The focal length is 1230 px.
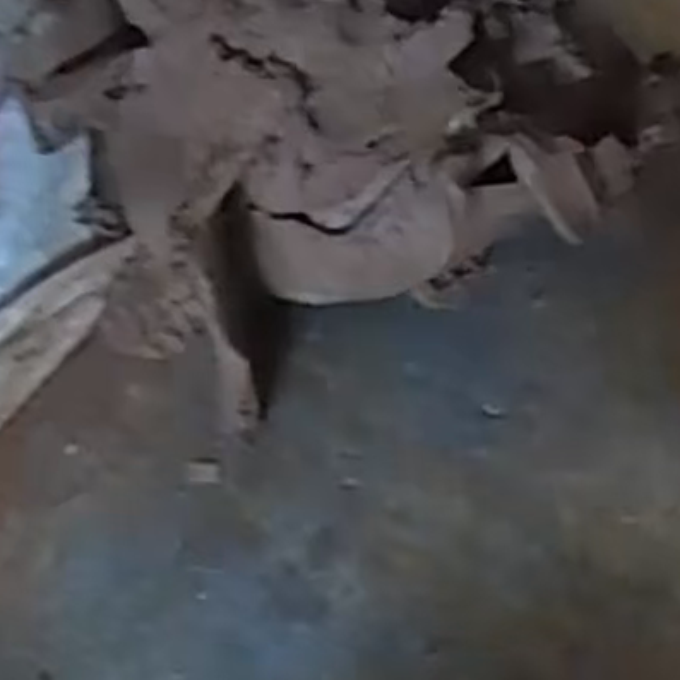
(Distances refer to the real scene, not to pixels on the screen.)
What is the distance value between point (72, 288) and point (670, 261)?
282 millimetres

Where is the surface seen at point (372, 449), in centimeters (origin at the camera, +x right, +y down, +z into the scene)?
(1.5, 4.8, 54.9)

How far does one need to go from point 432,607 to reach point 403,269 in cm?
13.9

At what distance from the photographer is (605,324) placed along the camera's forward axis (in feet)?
1.863

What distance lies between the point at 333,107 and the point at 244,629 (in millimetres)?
216

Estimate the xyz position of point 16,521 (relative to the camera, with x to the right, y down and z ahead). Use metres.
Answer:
(-0.139, 0.077, 0.546)

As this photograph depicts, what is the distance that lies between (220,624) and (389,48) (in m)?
0.243

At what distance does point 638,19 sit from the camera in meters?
0.640

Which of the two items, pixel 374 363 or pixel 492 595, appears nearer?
pixel 492 595

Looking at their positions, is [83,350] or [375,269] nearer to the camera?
[375,269]

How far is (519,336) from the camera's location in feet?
1.865

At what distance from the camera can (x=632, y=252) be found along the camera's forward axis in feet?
1.904

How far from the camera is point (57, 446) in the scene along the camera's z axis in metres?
0.556

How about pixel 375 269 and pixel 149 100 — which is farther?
pixel 149 100

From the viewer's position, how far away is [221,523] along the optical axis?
53.8 cm

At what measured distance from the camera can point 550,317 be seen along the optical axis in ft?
1.879

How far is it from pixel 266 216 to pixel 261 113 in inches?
2.39

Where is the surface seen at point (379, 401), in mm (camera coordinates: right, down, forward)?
(18, 28, 560)

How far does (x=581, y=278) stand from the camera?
58.2 cm

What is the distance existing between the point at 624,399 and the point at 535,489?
2.30 inches

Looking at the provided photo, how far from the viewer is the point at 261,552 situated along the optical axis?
1.742 feet
